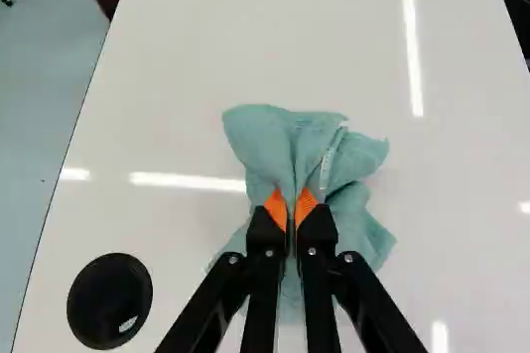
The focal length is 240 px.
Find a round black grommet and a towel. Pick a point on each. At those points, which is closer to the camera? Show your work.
Round black grommet: pixel (109, 301), depth ≈ 23.3 cm
Towel: pixel (310, 148), depth ≈ 19.7 cm
Compare the depths: 19.7 < 23.3
Answer: towel
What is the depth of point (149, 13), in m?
0.351
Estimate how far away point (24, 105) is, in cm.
120.4
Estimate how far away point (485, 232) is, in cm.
25.2
